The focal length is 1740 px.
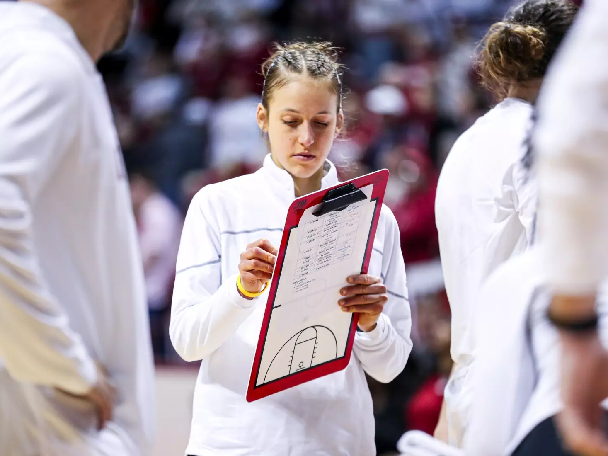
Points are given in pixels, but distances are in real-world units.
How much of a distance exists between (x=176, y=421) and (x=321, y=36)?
28.9 feet

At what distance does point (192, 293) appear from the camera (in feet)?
13.9

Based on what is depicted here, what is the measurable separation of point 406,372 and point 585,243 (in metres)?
7.68

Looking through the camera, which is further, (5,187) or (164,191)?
(164,191)

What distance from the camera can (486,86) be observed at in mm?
5009

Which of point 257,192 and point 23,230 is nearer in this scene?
point 23,230

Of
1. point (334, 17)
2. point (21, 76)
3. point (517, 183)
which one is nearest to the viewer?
point (21, 76)

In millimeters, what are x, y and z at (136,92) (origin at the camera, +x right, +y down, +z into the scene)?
(-1834, -1482, 19043)

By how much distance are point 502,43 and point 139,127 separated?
1384cm

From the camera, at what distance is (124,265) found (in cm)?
296

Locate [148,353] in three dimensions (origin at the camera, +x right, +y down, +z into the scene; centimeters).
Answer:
(-28, 22, 311)

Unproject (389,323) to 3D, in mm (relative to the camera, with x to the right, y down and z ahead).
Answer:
(216, 242, 4387)

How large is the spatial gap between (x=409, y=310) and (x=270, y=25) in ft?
48.3

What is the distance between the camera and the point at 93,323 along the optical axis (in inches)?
115

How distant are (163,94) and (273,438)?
47.4 ft

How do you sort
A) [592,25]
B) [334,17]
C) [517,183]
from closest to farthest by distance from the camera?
[592,25], [517,183], [334,17]

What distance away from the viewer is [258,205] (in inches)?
174

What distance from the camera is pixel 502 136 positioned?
14.9 feet

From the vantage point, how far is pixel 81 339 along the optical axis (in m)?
2.90

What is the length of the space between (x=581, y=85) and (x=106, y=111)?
1.02 metres

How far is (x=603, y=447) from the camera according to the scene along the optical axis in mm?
2294

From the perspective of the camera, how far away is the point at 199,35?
19.4 metres

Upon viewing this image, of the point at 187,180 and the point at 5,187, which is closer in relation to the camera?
the point at 5,187
